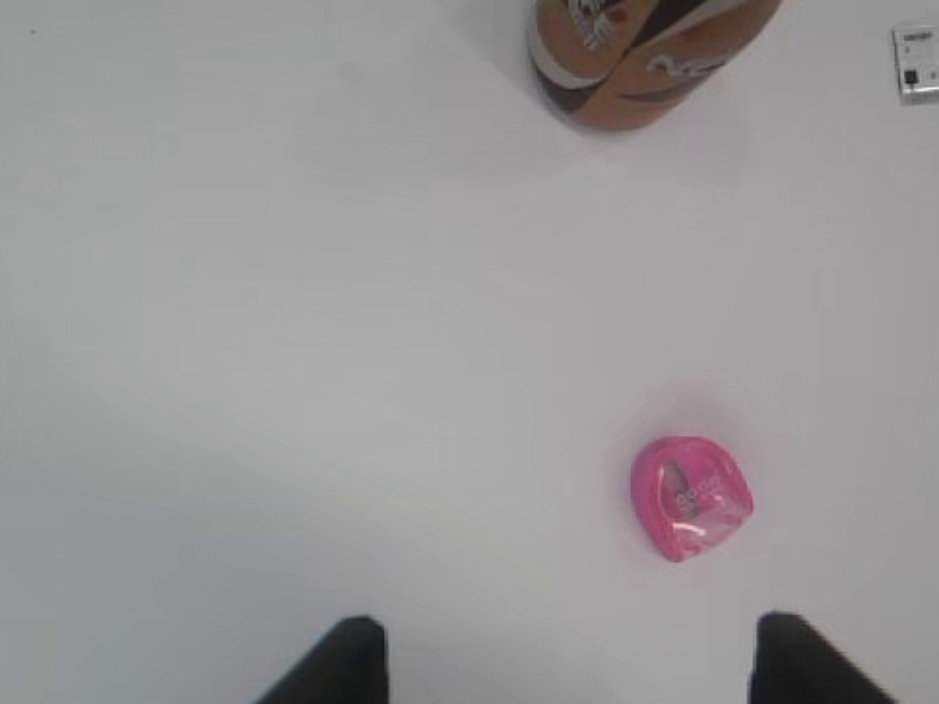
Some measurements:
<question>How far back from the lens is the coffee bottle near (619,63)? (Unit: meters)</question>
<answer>The coffee bottle near (619,63) sits about 0.280 meters away.</answer>
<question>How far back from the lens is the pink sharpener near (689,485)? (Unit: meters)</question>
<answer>The pink sharpener near (689,485) sits about 0.324 meters away.</answer>
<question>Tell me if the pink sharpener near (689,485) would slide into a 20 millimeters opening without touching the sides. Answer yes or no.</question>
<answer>No.</answer>
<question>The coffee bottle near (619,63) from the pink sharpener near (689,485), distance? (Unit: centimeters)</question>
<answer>Estimated: 13.6 centimeters.</answer>
